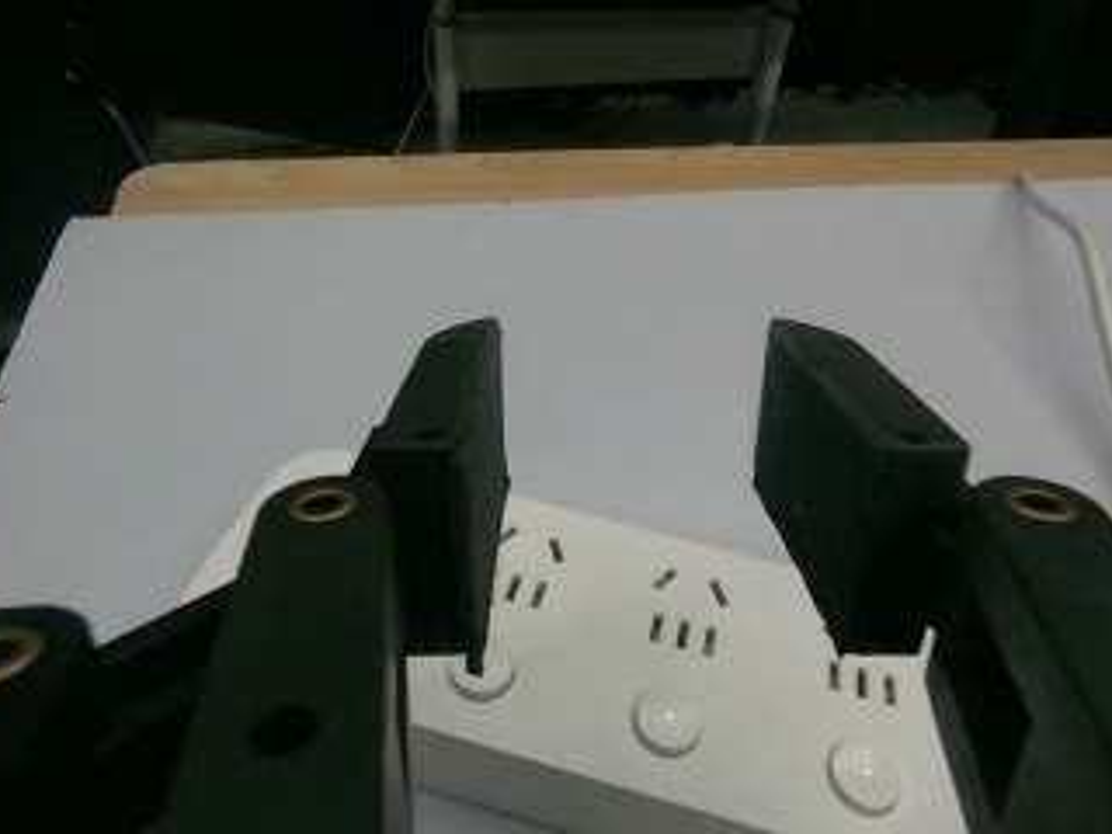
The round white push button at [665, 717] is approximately 0.015 meters in width.
